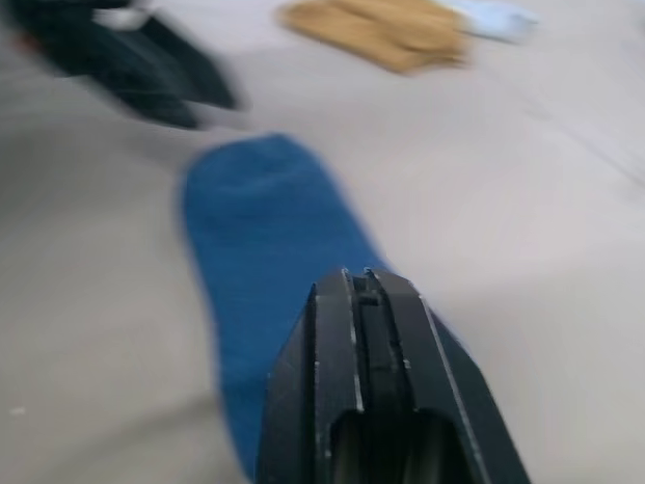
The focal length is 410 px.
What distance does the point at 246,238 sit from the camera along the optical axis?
7.39 inches

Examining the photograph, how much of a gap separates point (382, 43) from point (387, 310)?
0.319m

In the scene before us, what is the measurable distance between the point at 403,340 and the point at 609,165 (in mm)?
280

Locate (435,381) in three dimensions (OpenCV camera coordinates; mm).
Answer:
(17, 21, 61)

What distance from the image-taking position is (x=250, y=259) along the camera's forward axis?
0.181 m

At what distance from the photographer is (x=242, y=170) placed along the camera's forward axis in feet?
0.697

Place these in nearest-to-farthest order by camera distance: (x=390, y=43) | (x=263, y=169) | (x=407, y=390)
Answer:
(x=407, y=390) → (x=263, y=169) → (x=390, y=43)

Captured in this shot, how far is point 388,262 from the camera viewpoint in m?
0.192

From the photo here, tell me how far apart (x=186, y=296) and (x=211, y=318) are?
0.049ft

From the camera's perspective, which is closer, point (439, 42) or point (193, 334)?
point (193, 334)

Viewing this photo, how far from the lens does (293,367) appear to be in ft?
0.210

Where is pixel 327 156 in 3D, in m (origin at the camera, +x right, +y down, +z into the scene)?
(0.003, -0.049, 0.235)

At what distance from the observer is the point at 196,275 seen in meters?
0.174

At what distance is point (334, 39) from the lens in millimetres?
338

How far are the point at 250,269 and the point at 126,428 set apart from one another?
7.5 cm

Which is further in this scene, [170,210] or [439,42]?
[439,42]

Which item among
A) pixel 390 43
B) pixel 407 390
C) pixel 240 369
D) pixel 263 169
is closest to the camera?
pixel 407 390

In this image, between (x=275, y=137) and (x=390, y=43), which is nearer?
(x=275, y=137)

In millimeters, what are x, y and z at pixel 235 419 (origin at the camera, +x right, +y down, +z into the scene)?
(-30, 61, 141)

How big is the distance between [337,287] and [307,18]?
1.131 feet

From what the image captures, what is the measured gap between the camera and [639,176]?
0.881 feet

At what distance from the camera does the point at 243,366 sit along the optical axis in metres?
0.151

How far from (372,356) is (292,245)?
0.415 ft
